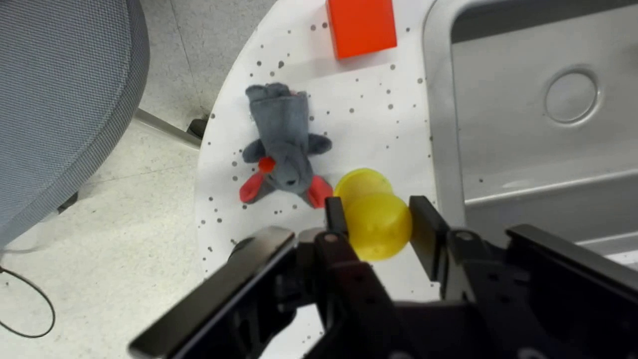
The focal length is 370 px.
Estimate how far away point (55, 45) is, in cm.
29.8
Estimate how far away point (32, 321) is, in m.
0.950
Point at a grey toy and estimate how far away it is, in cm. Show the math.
Position in the image: (284, 146)
Edges: (286, 190), (292, 91)
Size in pixels = sqrt((292 - 286)^2 + (190 - 91)^2) = 99 px
Real size ≈ 5.2 cm
Depth = focal length * real size / size in pixels = 370 * 5.2 / 99 = 19.4 cm
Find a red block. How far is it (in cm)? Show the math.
Position in the image: (362, 18)
Edges: (331, 29), (394, 21)
Size in pixels = sqrt((394 - 331)^2 + (29 - 21)^2) = 64 px
Real size ≈ 3.0 cm
Depth = focal length * real size / size in pixels = 370 * 3.0 / 64 = 17.3 cm
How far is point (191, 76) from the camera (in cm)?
74.5
